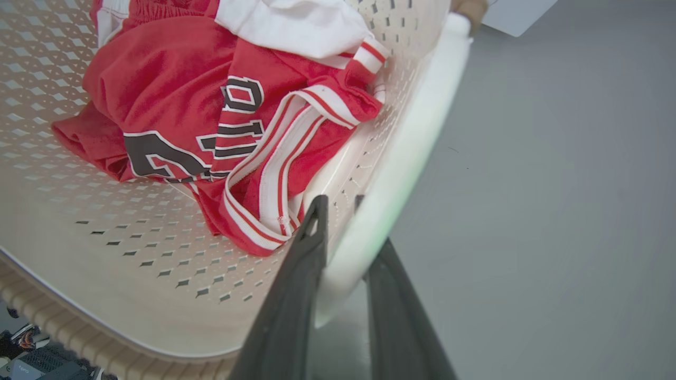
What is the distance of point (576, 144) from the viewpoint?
22.2 cm

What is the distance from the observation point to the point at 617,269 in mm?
217

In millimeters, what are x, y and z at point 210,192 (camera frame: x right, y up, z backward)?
(-107, -4, -219)

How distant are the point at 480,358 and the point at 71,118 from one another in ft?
1.37

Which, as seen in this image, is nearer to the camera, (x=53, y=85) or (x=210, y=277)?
(x=210, y=277)

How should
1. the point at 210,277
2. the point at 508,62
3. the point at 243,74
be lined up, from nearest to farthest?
the point at 210,277
the point at 243,74
the point at 508,62

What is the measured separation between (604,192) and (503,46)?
0.16 metres

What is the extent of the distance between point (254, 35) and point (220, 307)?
7.82 inches

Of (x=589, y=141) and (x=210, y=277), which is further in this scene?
(x=589, y=141)

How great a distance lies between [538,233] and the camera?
22.7cm

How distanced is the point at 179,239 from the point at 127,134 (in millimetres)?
86

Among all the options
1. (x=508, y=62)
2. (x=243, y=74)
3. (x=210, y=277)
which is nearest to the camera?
(x=210, y=277)

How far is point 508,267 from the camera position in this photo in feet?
0.76

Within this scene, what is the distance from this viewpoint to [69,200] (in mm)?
163

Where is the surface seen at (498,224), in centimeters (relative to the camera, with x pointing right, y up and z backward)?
(14.7, -3.3, -23.1)

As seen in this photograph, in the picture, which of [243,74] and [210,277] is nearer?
[210,277]

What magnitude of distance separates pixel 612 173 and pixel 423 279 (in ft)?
0.63

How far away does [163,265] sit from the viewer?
0.503ft

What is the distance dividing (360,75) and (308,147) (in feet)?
0.25

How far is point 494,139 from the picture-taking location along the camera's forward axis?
0.759 ft

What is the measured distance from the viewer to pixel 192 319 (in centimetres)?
11.9

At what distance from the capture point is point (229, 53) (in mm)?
200

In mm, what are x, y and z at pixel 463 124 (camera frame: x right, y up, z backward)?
(117, 58, -235)
